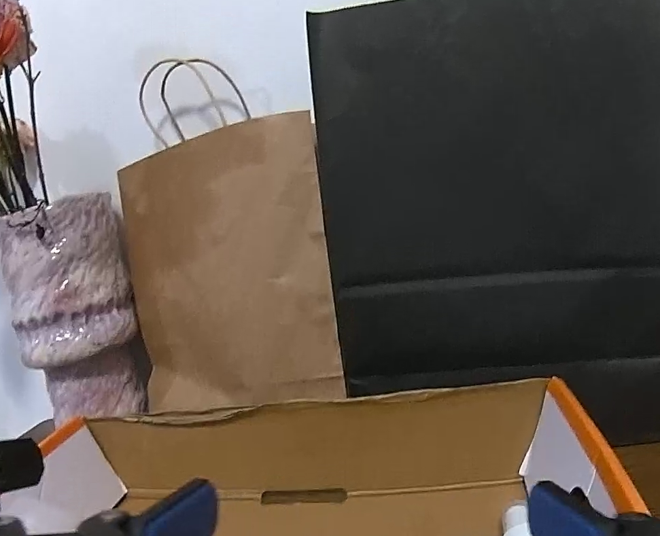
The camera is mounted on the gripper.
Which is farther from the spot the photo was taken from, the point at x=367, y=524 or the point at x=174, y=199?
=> The point at x=174, y=199
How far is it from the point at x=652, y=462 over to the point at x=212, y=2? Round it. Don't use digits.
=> Fifty-six centimetres
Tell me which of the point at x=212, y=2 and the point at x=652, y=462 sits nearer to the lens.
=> The point at x=652, y=462
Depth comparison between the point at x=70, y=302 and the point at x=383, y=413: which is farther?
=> The point at x=70, y=302
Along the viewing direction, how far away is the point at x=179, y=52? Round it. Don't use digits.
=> Forty-eight centimetres
